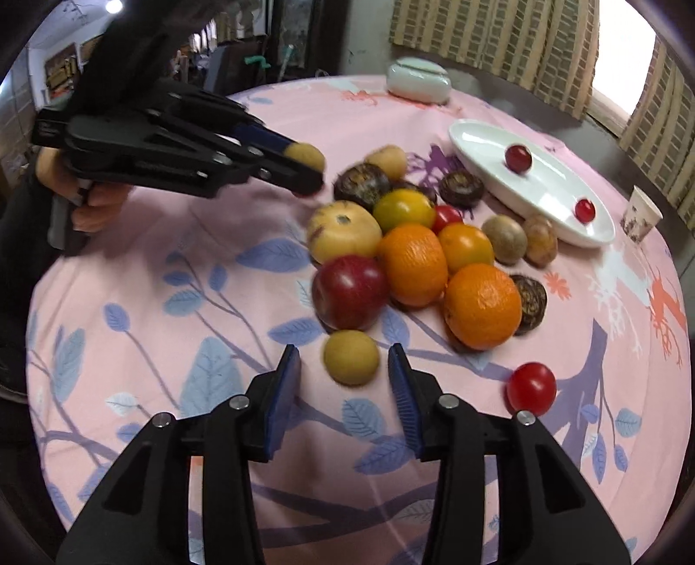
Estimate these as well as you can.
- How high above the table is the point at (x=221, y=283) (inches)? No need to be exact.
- 0 inches
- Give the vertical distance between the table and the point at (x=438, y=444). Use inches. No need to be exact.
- 2 inches
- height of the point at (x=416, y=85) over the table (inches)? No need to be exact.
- 2 inches
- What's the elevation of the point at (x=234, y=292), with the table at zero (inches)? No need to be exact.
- 0 inches
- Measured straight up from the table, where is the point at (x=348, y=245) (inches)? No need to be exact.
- 1 inch
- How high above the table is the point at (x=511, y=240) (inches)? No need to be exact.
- 1 inch
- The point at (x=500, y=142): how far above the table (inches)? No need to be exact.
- 1 inch
